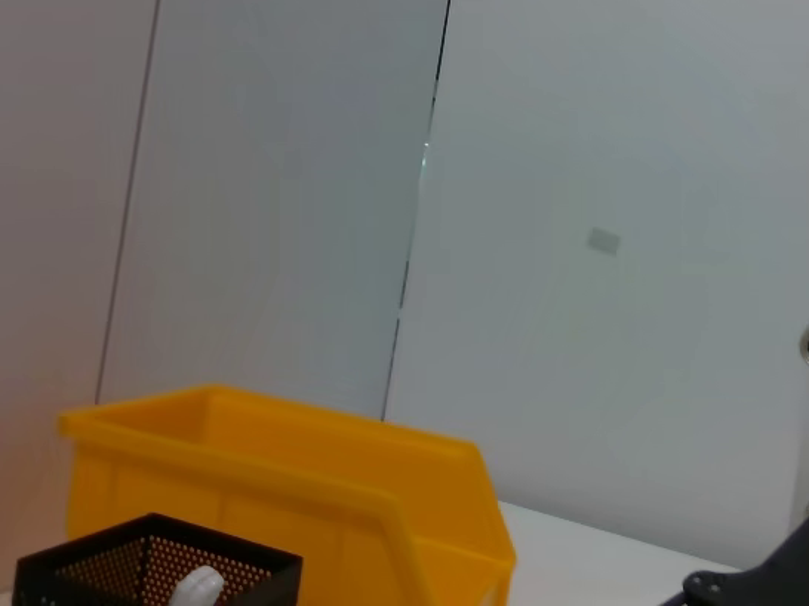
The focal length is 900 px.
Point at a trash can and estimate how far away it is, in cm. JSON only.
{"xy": [298, 489], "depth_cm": 41.8}
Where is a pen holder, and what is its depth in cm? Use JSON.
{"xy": [150, 569], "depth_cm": 36.6}
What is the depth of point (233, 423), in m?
0.570
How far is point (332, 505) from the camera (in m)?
0.414
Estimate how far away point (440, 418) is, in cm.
91.8
